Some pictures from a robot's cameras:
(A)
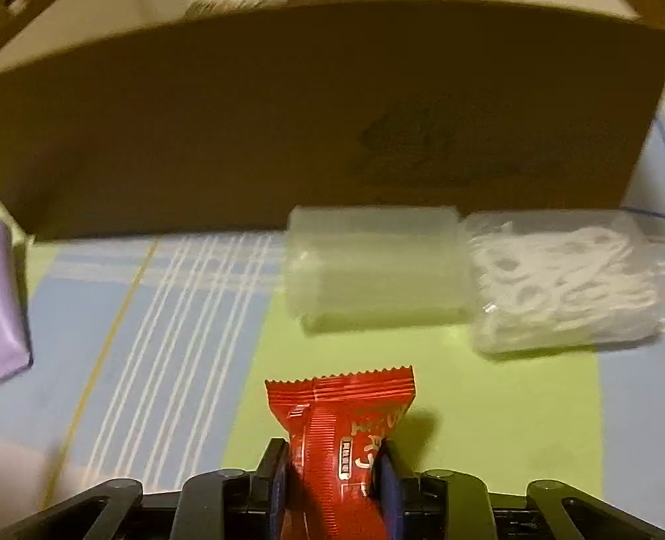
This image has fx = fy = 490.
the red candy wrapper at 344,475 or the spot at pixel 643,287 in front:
The red candy wrapper at 344,475
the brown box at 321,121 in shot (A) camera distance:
19.0 cm
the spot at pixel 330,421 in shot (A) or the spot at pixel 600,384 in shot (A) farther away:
The spot at pixel 600,384 in shot (A)
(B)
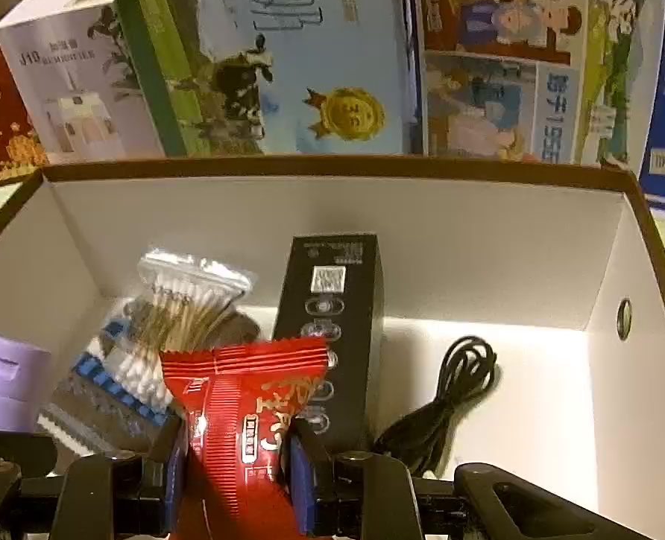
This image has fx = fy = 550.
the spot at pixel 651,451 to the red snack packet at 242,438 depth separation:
6.7 cm
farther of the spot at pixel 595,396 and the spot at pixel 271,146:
The spot at pixel 271,146
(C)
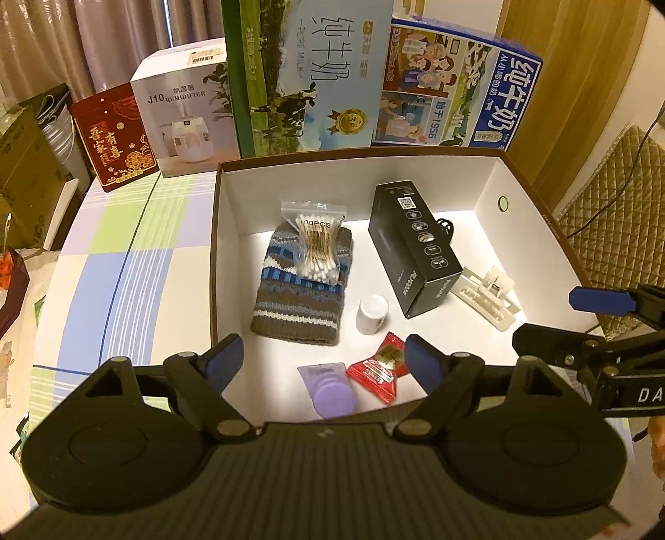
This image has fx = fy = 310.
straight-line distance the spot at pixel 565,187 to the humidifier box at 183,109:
105.6 cm
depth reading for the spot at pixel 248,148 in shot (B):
43.6 cm
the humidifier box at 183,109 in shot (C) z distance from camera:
34.5 cm
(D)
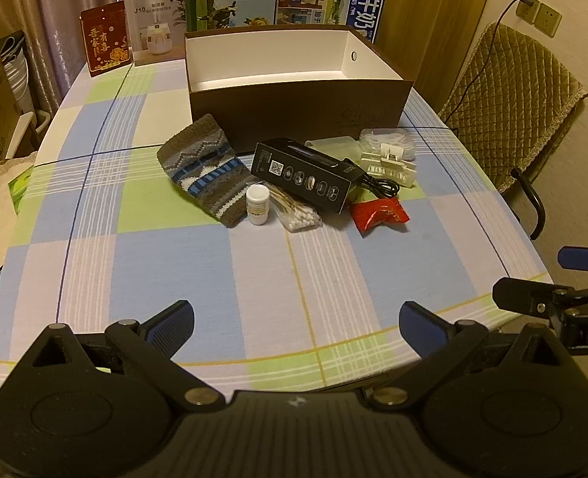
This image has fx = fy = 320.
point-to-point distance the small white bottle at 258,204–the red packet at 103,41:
57.5 cm
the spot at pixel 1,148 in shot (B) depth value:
48.8 cm
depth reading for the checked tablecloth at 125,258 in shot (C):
35.2 cm
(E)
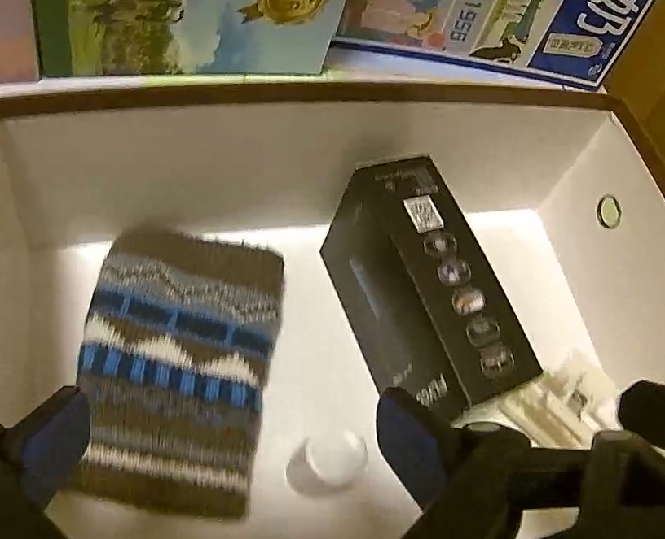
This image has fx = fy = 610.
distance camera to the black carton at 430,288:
26.1 cm
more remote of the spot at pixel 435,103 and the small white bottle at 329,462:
The spot at pixel 435,103
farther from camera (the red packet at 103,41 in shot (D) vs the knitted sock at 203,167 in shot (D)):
The red packet
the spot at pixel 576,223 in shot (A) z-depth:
20.0 cm
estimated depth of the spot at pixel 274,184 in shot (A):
22.1 cm
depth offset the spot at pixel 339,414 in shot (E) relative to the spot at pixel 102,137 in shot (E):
6.0 cm
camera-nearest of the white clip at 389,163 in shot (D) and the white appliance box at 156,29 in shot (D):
The white clip
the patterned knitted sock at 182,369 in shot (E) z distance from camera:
27.2 cm
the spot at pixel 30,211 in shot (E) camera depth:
27.3 cm
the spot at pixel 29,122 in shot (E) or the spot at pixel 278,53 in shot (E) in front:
The spot at pixel 29,122 in shot (E)
